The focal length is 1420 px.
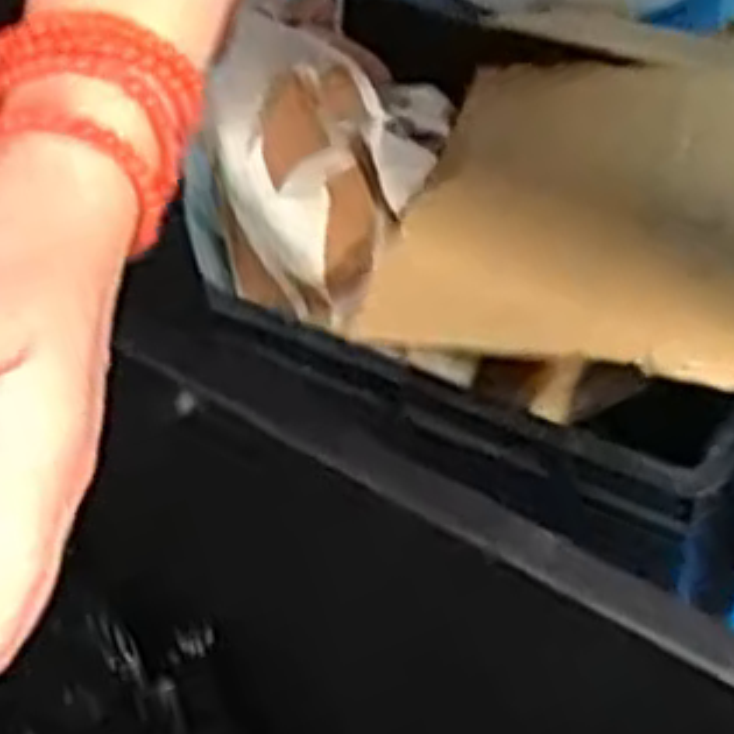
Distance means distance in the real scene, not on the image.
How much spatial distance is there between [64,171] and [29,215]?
1.8 cm

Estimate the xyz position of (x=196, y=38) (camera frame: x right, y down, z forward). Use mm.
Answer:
(-44, -85, 364)

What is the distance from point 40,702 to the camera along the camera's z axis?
58.6 cm

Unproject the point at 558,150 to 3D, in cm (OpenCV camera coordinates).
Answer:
(14.0, -15.8, 102.3)

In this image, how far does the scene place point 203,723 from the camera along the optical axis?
613mm

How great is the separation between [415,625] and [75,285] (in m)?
0.326

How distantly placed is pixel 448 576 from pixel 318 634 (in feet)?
0.201

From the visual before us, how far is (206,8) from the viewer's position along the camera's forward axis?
365 millimetres

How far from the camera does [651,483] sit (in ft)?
2.731

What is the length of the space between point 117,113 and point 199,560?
0.324m

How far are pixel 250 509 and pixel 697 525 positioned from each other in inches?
12.20

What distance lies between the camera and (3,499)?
0.313m

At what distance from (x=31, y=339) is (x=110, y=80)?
71mm

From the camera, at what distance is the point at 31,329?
311 millimetres

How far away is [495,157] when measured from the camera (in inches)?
39.89

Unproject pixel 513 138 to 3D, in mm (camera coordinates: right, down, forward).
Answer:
(108, -168, 1030)

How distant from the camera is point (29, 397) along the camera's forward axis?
31.5cm

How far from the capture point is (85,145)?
33.7 centimetres
